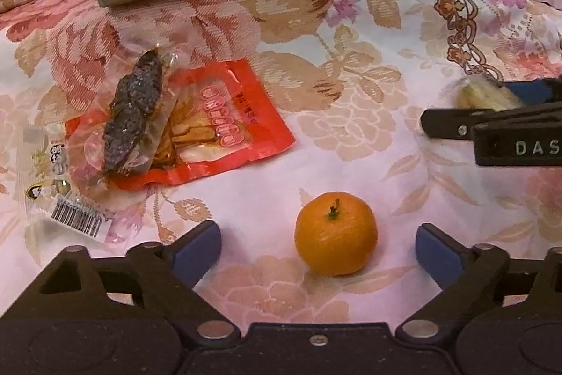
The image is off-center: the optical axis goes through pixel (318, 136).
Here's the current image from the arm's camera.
Hey, could you tell me where the red packet sits relative to the gripper camera? Give me x, y, z in metres, with the axes defined as x right, y down, z forward. [-0.050, -0.013, 0.199]
What is the 3D position of the barcode relative to the camera, given as x, y, z in metres with axes x right, y down, z forward? [-0.115, 0.035, 0.136]
